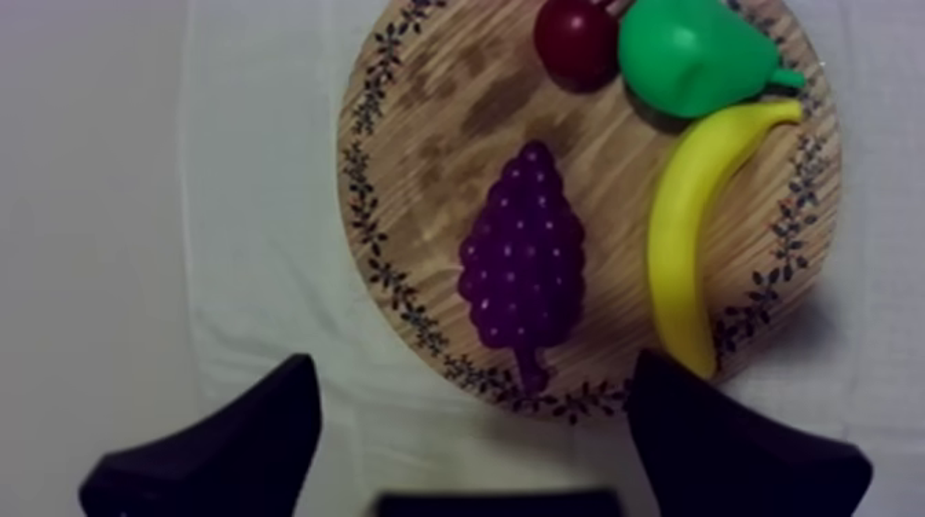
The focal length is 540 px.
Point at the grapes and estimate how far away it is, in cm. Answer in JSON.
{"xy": [523, 268], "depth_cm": 28.3}
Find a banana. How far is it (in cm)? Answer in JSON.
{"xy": [687, 234], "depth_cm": 25.4}
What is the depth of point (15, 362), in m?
0.334
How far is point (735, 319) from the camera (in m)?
0.274
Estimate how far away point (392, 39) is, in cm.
34.6
